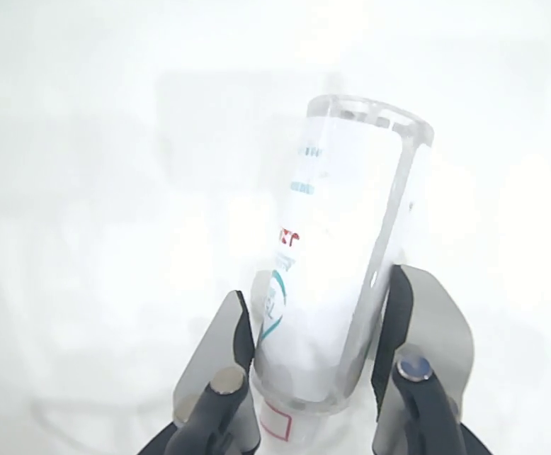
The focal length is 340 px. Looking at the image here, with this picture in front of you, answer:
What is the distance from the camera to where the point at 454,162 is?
12.1cm

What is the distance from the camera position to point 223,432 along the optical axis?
7.1 centimetres

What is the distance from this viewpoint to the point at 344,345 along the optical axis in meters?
0.089

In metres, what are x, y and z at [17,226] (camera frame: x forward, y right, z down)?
(0.155, -0.106, 0.000)

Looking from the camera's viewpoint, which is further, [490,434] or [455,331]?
[490,434]

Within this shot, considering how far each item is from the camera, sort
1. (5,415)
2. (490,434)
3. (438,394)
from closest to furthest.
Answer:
(438,394) < (490,434) < (5,415)

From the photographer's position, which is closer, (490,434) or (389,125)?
(389,125)

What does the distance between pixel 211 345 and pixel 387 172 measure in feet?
0.220

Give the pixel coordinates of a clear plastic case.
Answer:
[340,203]

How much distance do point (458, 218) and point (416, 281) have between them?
0.043 meters

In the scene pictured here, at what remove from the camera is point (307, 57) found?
12.6cm

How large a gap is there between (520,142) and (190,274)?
13.7 cm

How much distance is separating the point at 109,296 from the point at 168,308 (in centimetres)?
2.6

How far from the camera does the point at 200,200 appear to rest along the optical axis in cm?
14.0

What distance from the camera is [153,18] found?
13.4 cm

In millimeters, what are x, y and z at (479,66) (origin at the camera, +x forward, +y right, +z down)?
(116, 70, -57)

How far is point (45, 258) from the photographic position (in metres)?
0.155

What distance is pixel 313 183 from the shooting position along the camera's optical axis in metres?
0.091
